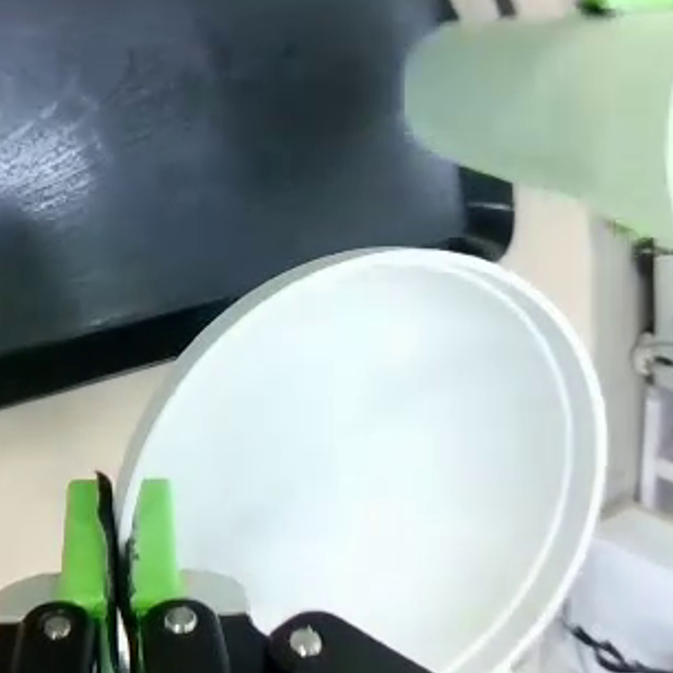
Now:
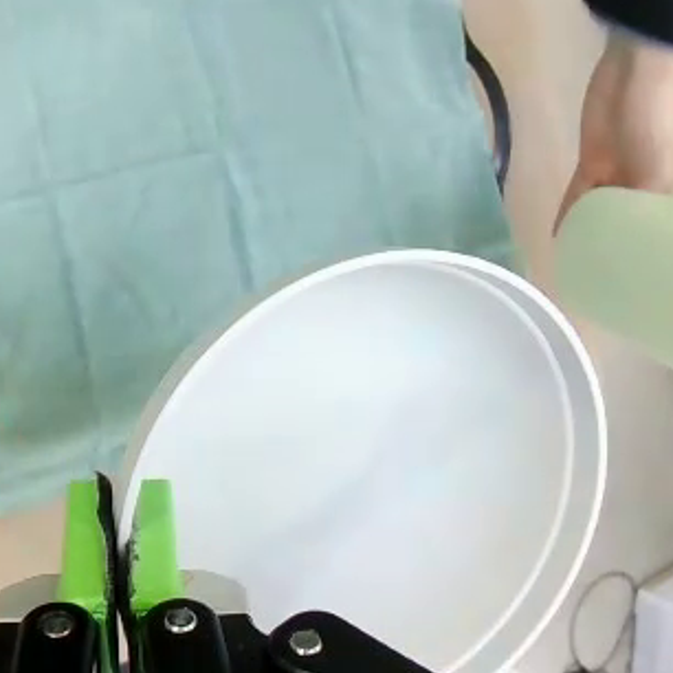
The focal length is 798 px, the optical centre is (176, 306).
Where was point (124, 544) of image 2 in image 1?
on the gripper
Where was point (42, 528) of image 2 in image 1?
out of view
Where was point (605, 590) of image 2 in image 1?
hidden
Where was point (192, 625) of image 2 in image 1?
on the gripper
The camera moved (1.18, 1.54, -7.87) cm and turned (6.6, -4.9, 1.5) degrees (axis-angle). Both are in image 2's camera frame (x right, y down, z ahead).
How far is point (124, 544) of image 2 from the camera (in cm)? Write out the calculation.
Match in image 1: it moves with the camera, so can't triangulate
Estimated depth ≈ 13.4 cm
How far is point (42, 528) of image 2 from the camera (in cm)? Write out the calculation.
Match in image 1: out of view, so can't triangulate
Estimated depth ≈ 48.0 cm
